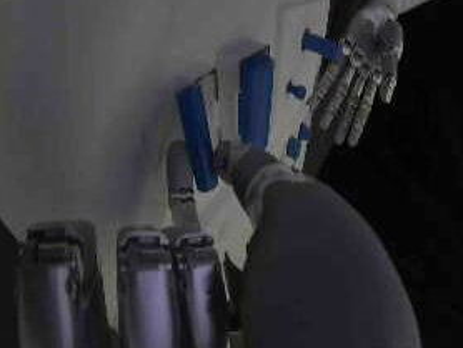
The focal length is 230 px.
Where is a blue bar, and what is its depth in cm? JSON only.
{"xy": [255, 70], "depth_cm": 14.8}
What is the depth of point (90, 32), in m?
0.080
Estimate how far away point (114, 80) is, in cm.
10.0
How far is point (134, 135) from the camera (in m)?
0.123
